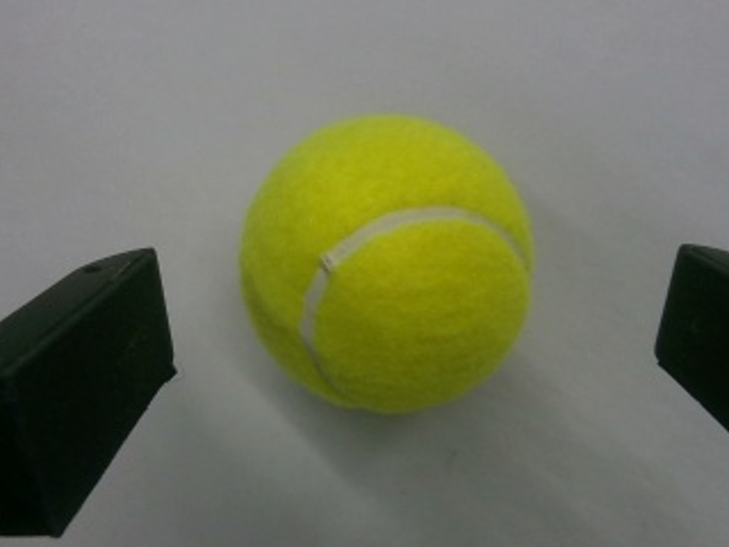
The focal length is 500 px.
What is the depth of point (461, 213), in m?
0.091
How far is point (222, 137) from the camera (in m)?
0.171
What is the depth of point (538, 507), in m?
0.129
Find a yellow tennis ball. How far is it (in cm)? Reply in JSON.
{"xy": [386, 245], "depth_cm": 8.7}
